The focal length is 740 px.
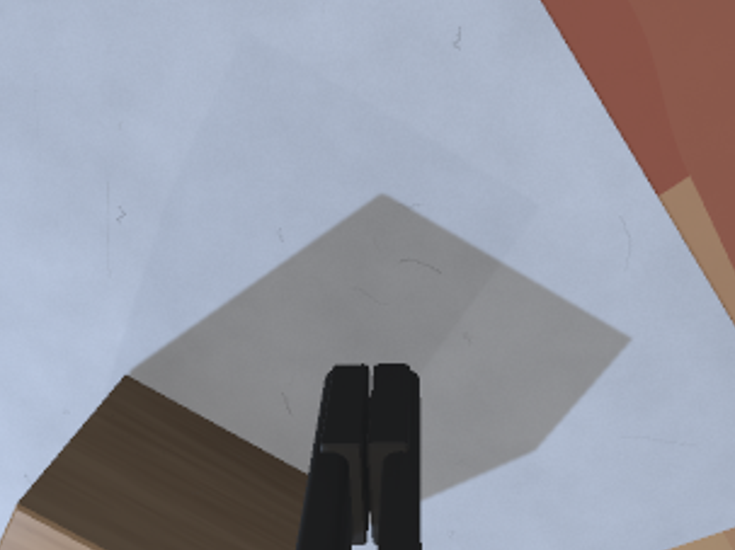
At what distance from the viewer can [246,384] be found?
24.3cm

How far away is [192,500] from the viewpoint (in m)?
0.227

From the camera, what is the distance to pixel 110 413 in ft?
0.774

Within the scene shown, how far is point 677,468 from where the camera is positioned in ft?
0.739

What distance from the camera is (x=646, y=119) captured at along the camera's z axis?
0.583 feet

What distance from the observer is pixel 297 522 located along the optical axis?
0.238 meters

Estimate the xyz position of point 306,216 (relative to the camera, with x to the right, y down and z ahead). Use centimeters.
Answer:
(-1.7, -1.7, 21.0)

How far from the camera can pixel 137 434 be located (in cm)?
23.5

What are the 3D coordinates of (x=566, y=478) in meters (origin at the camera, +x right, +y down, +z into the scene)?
(0.063, 0.063, 0.235)

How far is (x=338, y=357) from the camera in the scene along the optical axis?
0.757ft

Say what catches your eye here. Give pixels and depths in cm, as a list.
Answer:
- block [146, 539]: 21.1 cm
